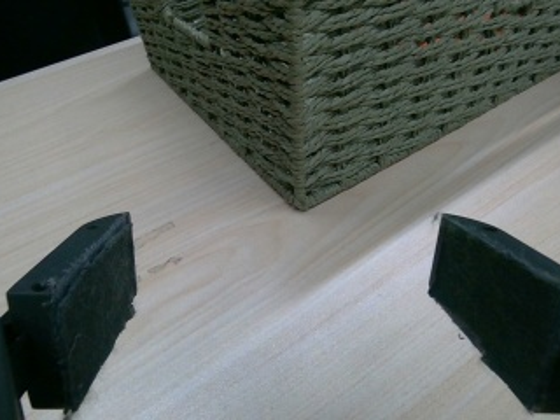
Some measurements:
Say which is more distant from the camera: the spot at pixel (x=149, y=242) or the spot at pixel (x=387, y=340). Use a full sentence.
Of the spot at pixel (x=149, y=242) and the spot at pixel (x=387, y=340), the more distant from the viewpoint is the spot at pixel (x=149, y=242).
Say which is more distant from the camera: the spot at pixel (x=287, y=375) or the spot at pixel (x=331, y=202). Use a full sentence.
Of the spot at pixel (x=287, y=375) and the spot at pixel (x=331, y=202), the more distant from the viewpoint is the spot at pixel (x=331, y=202).
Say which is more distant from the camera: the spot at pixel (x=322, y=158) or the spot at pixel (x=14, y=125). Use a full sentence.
Of the spot at pixel (x=322, y=158) and the spot at pixel (x=14, y=125), the more distant from the viewpoint is the spot at pixel (x=14, y=125).
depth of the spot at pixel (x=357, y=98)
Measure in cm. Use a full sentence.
The camera's distance to the spot at pixel (x=357, y=98) comes out to 20.0cm.
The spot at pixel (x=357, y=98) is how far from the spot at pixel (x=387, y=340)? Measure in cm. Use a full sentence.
The spot at pixel (x=387, y=340) and the spot at pixel (x=357, y=98) sit about 11.8cm from each other.
